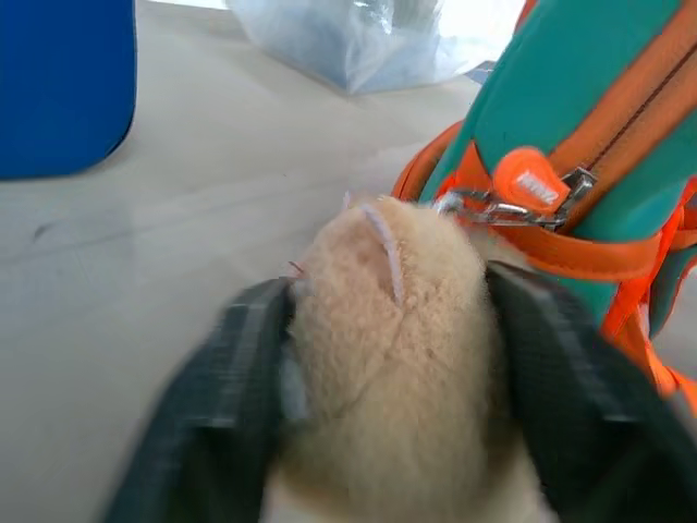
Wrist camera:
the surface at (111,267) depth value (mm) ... 203
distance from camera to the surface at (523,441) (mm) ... 77
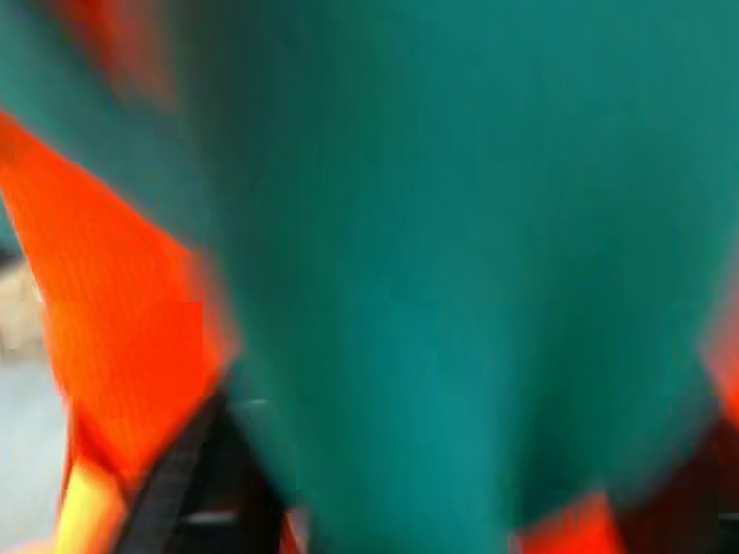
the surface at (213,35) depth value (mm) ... 62
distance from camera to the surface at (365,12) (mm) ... 61
